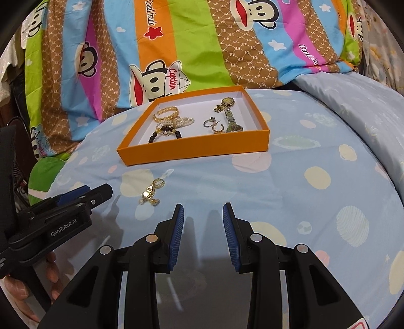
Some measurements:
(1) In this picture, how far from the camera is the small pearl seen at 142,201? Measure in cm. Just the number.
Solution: 17.1
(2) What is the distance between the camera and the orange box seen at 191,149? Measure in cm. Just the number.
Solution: 19.5
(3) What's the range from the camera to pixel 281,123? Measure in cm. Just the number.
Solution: 23.1
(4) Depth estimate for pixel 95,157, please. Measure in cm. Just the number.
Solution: 27.2
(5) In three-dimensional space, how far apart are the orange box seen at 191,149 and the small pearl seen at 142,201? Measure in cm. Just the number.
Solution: 8.9
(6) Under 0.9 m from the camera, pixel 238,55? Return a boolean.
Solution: True
